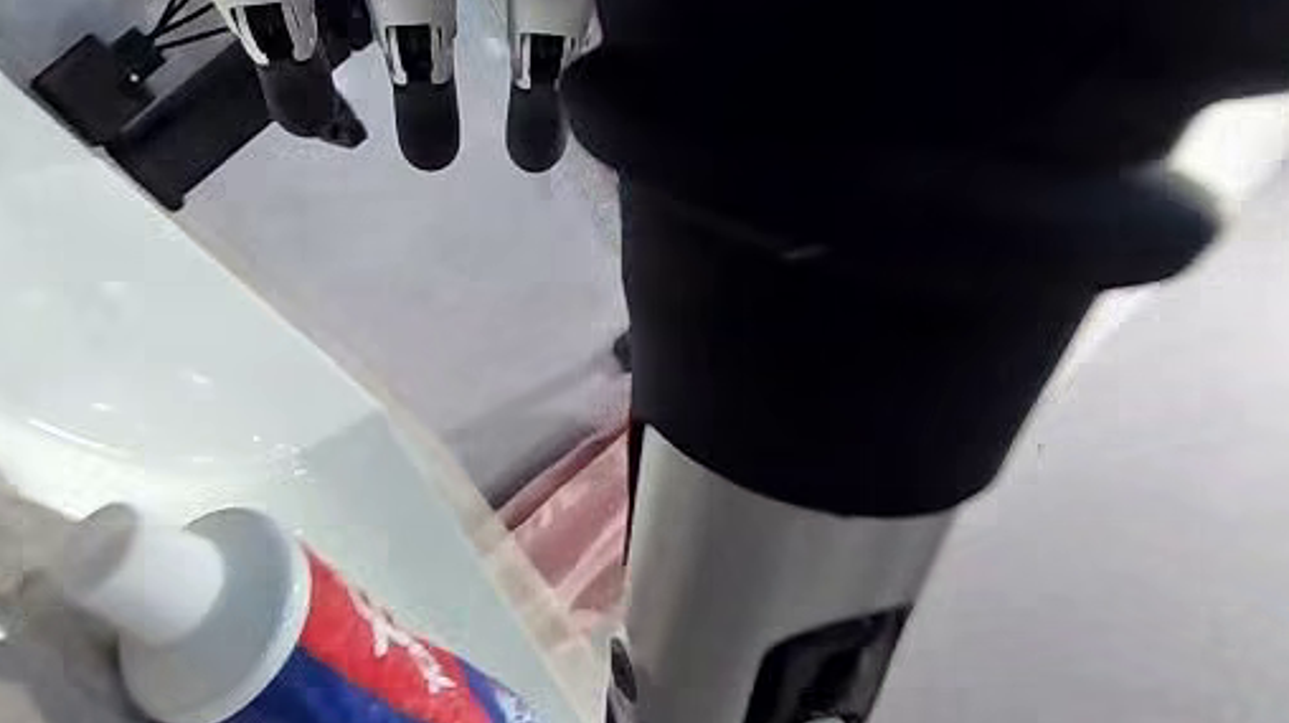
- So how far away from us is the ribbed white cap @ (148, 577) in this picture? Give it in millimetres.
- 112 mm
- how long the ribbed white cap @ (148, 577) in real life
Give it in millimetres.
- 22 mm
